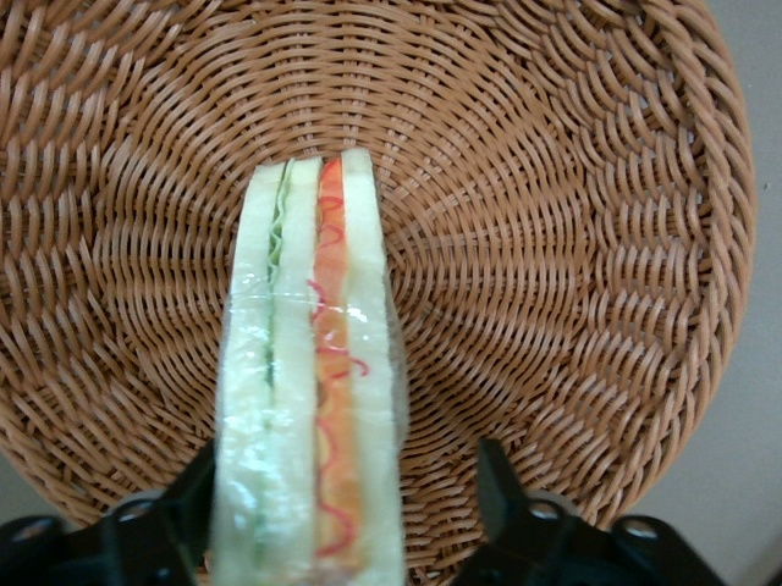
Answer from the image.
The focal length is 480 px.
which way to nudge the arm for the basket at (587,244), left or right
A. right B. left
A
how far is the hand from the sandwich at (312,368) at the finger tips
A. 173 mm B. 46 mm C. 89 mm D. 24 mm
B
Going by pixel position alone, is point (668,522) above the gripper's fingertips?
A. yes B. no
B
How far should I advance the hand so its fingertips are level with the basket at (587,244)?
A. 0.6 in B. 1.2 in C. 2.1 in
C
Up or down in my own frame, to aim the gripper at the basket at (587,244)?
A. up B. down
A
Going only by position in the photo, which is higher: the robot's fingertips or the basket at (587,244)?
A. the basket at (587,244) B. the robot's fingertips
A
